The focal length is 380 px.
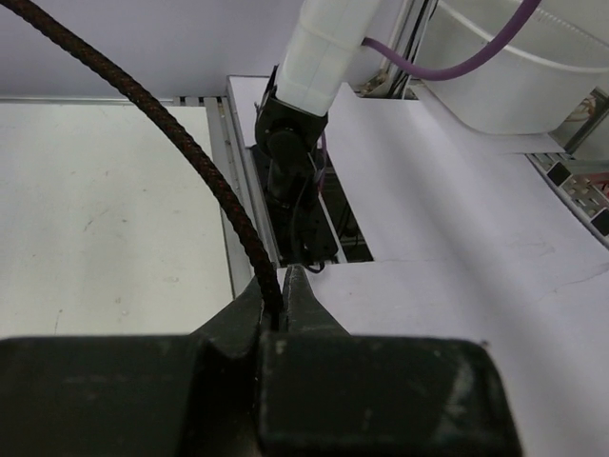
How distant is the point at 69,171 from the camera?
1.455 ft

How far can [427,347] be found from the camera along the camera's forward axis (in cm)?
3.4

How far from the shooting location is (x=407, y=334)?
1.246 ft

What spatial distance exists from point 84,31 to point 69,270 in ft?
1.201

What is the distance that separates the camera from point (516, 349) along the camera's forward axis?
393mm

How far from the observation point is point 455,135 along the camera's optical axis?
652 millimetres

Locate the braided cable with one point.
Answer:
[213,177]

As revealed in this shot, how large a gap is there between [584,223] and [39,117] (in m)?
0.796

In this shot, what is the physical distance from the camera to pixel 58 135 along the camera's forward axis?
1.575 ft

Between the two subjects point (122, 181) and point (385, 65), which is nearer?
point (122, 181)

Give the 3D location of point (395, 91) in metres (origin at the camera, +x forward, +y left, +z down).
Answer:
(0.695, -0.183, -0.262)

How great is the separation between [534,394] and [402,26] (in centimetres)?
57.7

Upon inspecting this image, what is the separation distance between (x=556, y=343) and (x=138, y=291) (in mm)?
447

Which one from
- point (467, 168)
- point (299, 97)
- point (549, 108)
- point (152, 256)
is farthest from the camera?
point (549, 108)

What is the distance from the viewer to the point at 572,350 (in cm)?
40.5

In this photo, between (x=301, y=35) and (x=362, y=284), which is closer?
(x=301, y=35)

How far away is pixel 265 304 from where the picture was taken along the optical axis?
10.1cm

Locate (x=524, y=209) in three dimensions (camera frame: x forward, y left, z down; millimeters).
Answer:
(553, -340, -33)
